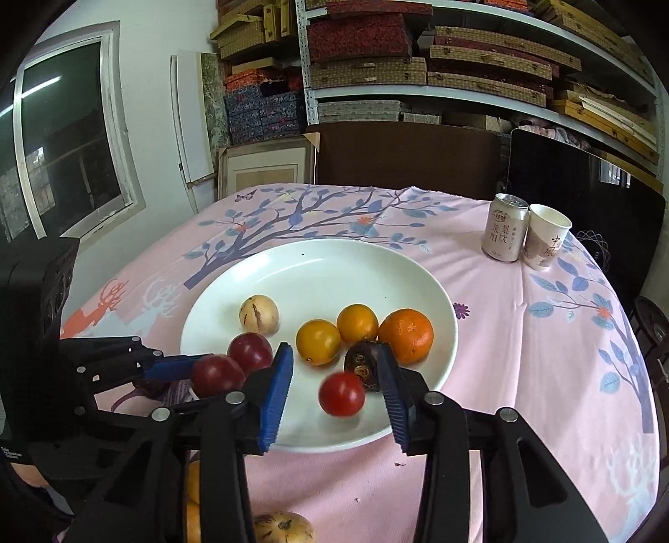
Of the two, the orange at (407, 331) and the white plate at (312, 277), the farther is the white plate.
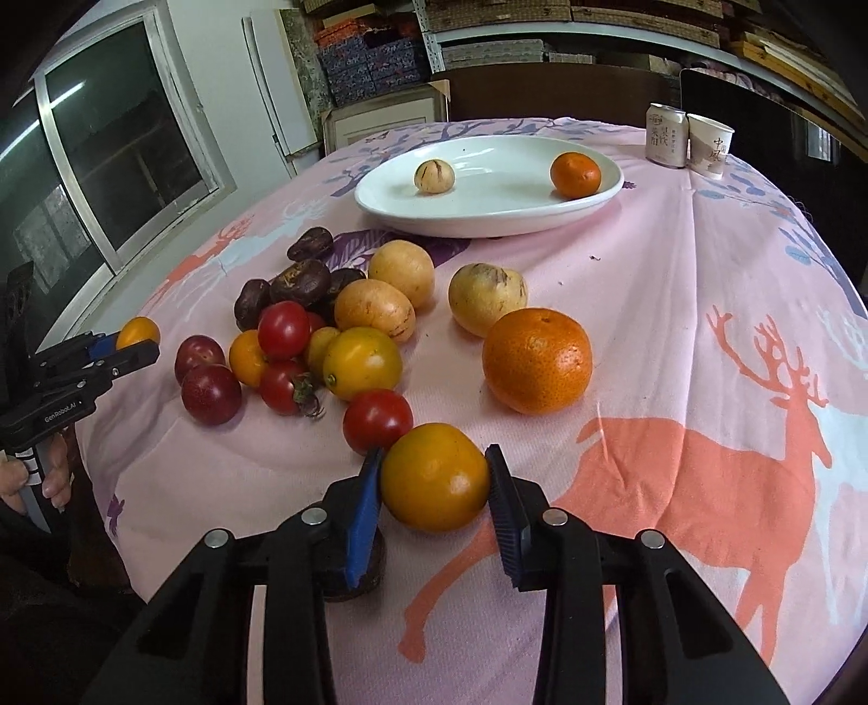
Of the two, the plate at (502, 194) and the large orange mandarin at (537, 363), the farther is the plate.
